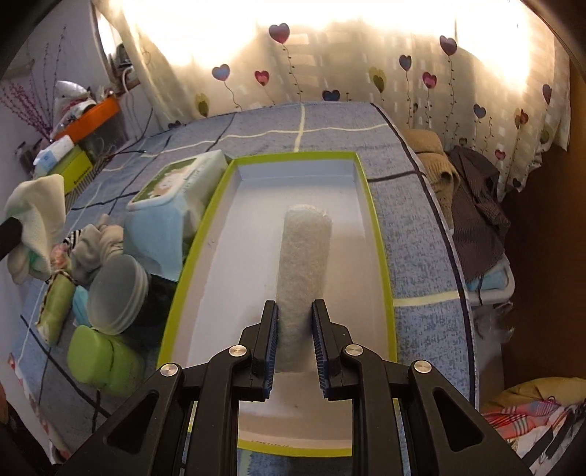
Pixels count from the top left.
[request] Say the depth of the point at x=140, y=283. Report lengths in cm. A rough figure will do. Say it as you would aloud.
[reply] Fourteen centimetres
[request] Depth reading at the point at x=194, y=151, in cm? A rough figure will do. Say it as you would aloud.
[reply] Thirty-eight centimetres
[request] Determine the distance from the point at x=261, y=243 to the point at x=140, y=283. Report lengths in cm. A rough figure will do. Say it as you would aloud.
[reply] Twelve centimetres
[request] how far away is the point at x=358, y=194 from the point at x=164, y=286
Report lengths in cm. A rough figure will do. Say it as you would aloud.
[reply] Twenty-two centimetres
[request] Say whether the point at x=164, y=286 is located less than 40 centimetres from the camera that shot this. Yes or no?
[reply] Yes
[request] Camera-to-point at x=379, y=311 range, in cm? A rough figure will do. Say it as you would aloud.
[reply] Fifteen centimetres
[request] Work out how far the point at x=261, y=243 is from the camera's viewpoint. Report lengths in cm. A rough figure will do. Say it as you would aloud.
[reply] Twenty-two centimetres
